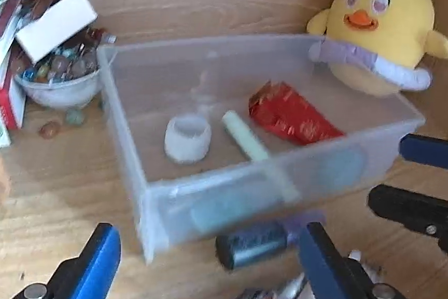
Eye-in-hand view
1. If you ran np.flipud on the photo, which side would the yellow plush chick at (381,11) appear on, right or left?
right
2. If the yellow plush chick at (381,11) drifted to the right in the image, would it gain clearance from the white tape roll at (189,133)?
yes
